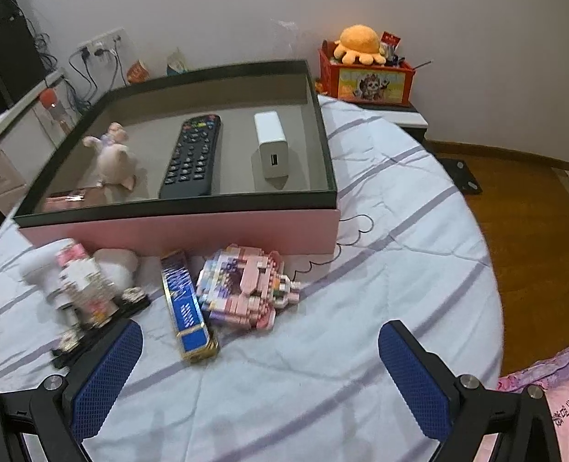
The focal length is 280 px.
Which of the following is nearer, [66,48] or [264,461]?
[264,461]

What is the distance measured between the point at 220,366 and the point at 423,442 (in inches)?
5.29

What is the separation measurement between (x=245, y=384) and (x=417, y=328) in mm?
113

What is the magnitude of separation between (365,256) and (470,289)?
3.43 inches

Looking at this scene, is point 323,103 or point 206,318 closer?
point 206,318

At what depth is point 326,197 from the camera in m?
0.161

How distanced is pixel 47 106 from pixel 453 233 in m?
1.242

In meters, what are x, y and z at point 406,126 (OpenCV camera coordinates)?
(0.434, -0.366, 0.883)

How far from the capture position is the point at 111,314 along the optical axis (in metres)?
0.159

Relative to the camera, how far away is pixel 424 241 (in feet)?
0.660

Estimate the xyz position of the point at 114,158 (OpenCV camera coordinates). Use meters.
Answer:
(-0.156, -0.069, 0.223)

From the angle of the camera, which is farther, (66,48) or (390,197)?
(66,48)

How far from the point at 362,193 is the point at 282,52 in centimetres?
92.4

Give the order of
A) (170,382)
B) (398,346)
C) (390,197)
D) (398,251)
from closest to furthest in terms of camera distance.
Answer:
(398,346) → (170,382) → (398,251) → (390,197)

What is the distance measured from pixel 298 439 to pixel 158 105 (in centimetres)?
39.4

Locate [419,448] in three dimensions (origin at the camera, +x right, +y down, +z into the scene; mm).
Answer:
(82, 123, 113)

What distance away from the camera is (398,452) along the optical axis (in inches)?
4.48

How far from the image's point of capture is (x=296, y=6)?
0.815m

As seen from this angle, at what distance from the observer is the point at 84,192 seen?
0.190m

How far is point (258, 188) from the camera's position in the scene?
0.240 meters

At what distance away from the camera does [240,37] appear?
2.971 feet

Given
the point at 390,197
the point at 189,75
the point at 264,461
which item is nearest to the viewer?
the point at 264,461

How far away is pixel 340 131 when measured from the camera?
0.949 ft
